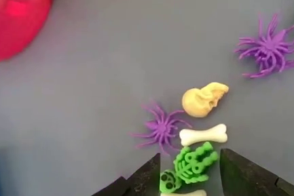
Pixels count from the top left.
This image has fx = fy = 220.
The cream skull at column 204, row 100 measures 1.4 centimetres across.
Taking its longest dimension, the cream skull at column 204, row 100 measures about 2.2 centimetres.
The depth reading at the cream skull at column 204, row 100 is 11.2 centimetres.
